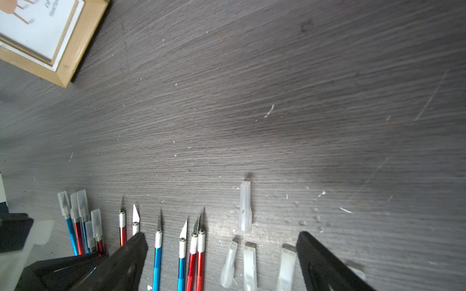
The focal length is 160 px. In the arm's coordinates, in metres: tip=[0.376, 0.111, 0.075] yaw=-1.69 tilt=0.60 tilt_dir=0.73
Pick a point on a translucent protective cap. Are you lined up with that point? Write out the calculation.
Translucent protective cap: pixel (245, 218)
Going straight down, the gripper lands at: (257, 200)
Error right in the picture ≈ -0.007 m
Error up in the picture ≈ -0.014 m
Picture right, in the arm's axes = (cos(yaw), sin(yaw)) = (cos(-1.69), sin(-1.69)) = (-0.119, -0.993)
Picture up, in the arm's axes = (-sin(yaw), cos(yaw)) = (0.993, -0.119)
Move = error right × picture right + error up × picture up = -0.007 × (-0.119, -0.993) + (-0.014) × (0.993, -0.119) = (-0.013, 0.009) m
New position = tip + move = (0.376, 0.111) + (-0.013, 0.009) = (0.363, 0.120) m
Distance to move = √((-0.013)² + 0.009²) = 0.016 m
Lined up (within 0.02 m)? 0.016 < 0.02, so yes
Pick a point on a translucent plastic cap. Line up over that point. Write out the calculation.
Translucent plastic cap: pixel (96, 219)
Going straight down, the gripper lands at: (257, 200)
Error right in the picture ≈ -0.265 m
Error up in the picture ≈ -0.078 m
Picture right, in the arm's axes = (cos(yaw), sin(yaw)) = (cos(-1.69), sin(-1.69)) = (-0.119, -0.993)
Picture up, in the arm's axes = (-sin(yaw), cos(yaw)) = (0.993, -0.119)
Move = error right × picture right + error up × picture up = -0.265 × (-0.119, -0.993) + (-0.078) × (0.993, -0.119) = (-0.046, 0.272) m
New position = tip + move = (0.376, 0.111) + (-0.046, 0.272) = (0.330, 0.383) m
Distance to move = √((-0.046)² + 0.272²) = 0.276 m
Lined up before moving (within 0.02 m)? 0.276 ≥ 0.02, so no
